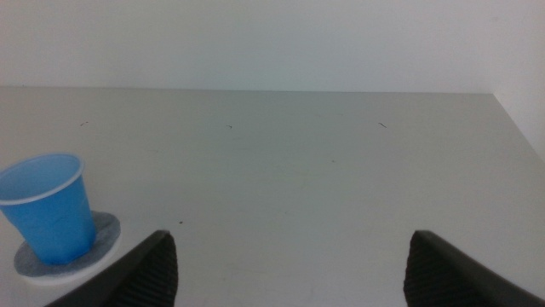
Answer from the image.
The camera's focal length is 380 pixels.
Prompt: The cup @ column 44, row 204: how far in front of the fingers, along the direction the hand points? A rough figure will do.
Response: about 154 millimeters

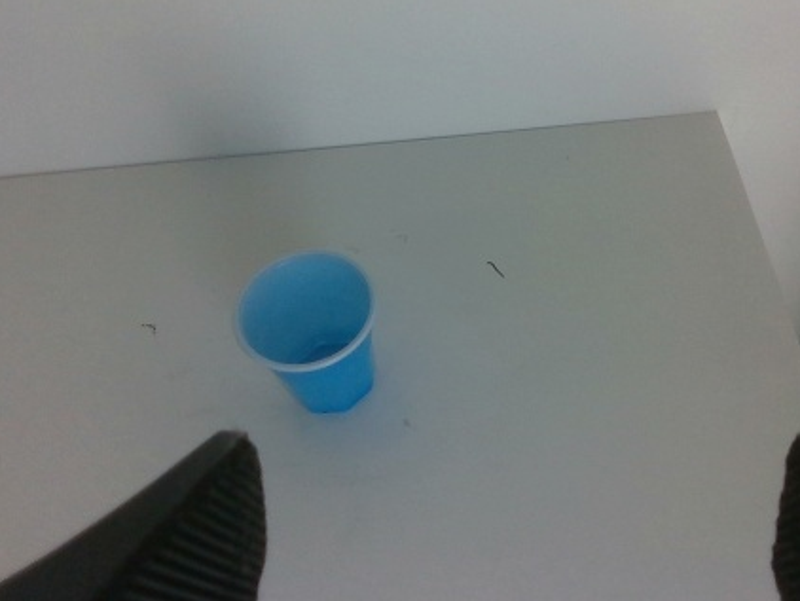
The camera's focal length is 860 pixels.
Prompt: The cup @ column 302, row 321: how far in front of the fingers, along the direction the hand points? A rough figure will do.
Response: about 337 millimeters

